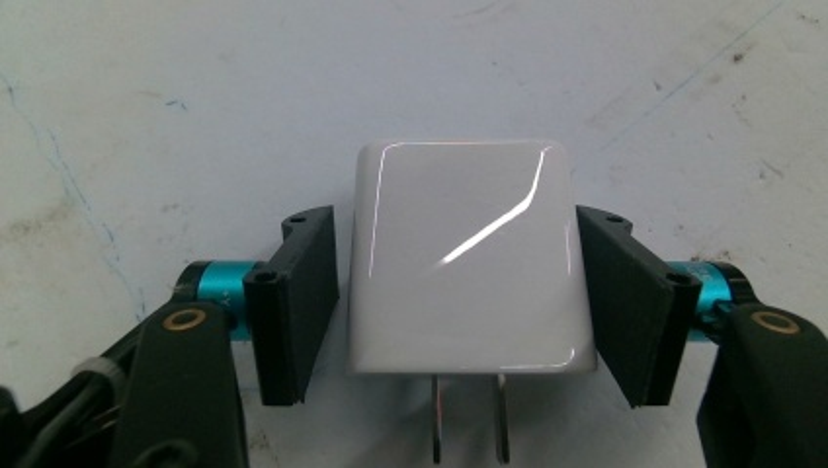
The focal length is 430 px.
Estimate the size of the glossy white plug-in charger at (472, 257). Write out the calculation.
Actual size ≈ 4.2 cm
Edge pixels: (472, 143), (472, 371)
Size in pixels = 371 − 143 = 228 px
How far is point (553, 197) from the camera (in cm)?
7.9
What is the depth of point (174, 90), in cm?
13.1
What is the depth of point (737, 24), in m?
0.140
